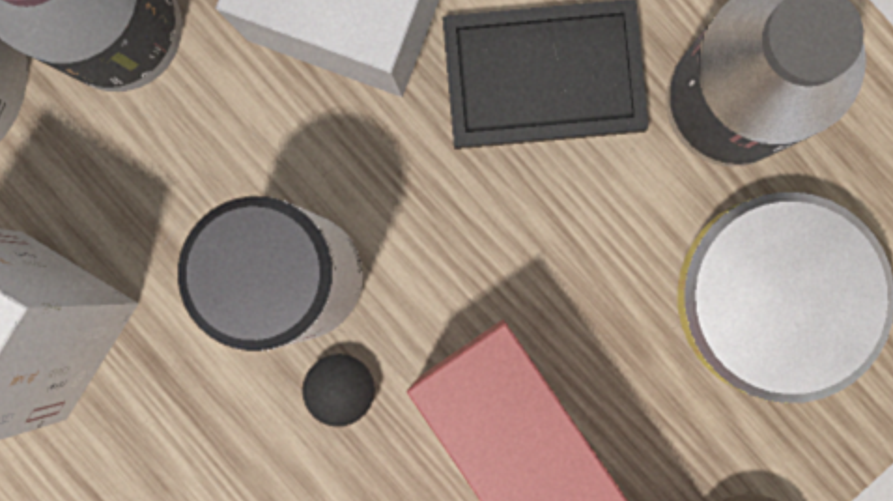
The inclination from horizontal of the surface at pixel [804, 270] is 0 deg.
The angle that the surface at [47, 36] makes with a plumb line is 27 deg.
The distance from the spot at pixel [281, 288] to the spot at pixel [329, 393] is 0.112 meters.
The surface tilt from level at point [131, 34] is 90 deg.
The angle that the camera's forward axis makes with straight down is 2 deg.
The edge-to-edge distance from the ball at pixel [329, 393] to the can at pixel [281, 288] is 0.009 meters.
